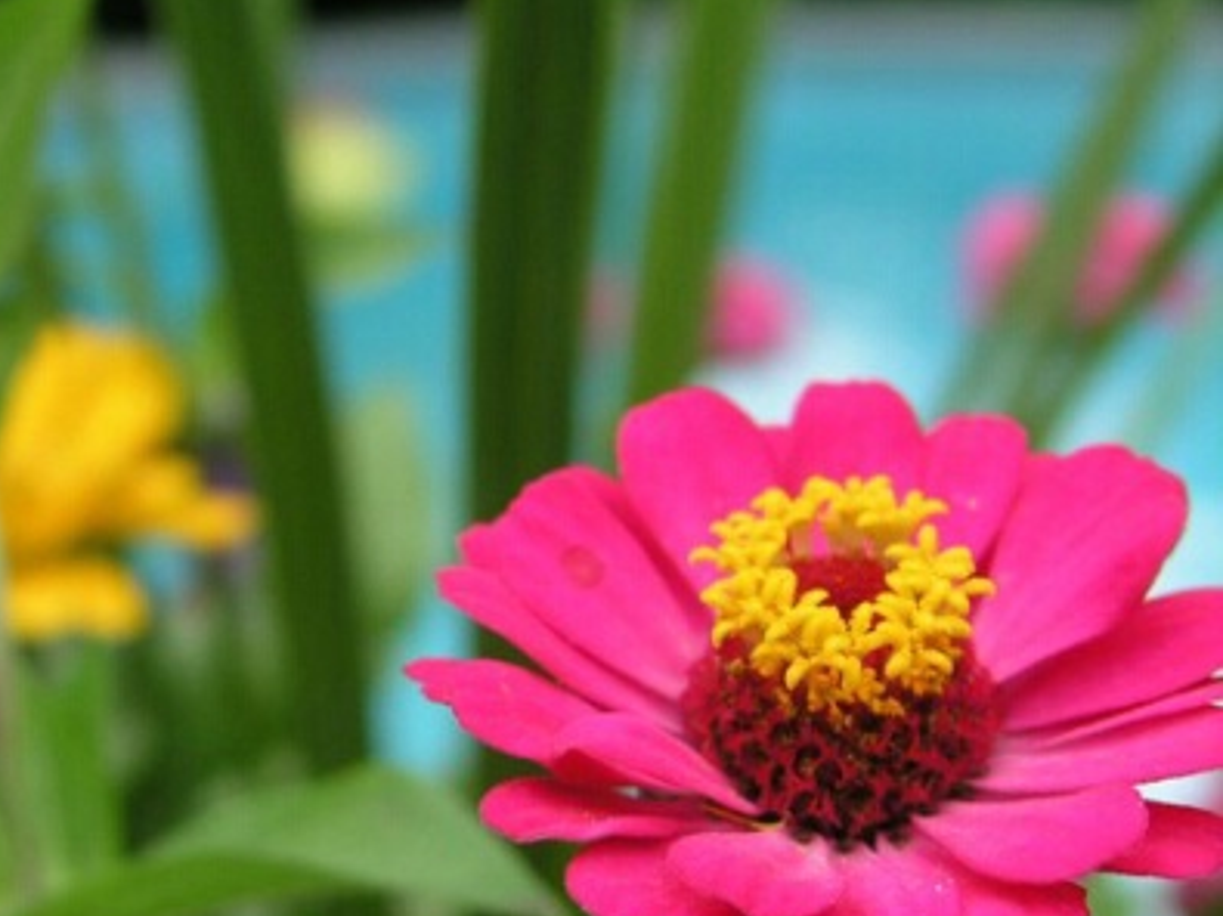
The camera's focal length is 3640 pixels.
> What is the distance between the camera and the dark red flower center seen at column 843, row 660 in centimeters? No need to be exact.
Roughly 25 cm.
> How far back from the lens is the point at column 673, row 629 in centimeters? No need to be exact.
26 cm or so.
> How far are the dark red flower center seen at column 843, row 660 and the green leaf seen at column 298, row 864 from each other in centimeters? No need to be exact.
That's roughly 5 cm.
